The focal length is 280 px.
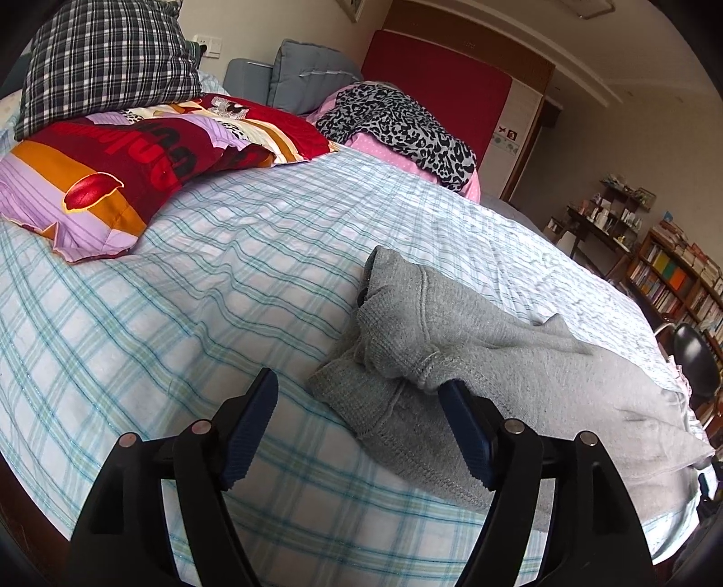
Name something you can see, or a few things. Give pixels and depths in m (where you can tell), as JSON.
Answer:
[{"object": "grey sweatpants", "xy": [520, 370]}, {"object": "patterned pillow", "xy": [135, 167], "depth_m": 0.166}, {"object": "checked cushion", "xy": [108, 58]}]

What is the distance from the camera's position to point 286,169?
445 mm

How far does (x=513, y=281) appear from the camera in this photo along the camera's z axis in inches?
16.77

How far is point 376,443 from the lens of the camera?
126 millimetres

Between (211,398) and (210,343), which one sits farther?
(210,343)

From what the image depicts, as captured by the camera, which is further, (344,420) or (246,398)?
(344,420)

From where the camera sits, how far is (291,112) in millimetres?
1079

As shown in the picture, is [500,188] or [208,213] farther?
[500,188]

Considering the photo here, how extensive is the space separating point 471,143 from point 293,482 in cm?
366.4

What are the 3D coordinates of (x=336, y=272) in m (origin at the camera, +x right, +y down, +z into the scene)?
(-0.019, -0.024, 0.255)

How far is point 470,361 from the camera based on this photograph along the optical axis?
0.134m

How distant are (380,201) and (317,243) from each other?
0.246 m

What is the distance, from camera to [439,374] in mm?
123

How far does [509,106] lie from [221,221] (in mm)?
3953

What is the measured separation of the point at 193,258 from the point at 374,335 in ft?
0.530

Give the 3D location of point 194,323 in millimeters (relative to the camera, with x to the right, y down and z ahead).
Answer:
(-94, 15, 140)

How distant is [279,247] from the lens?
0.255 m

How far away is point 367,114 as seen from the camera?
3.331 feet
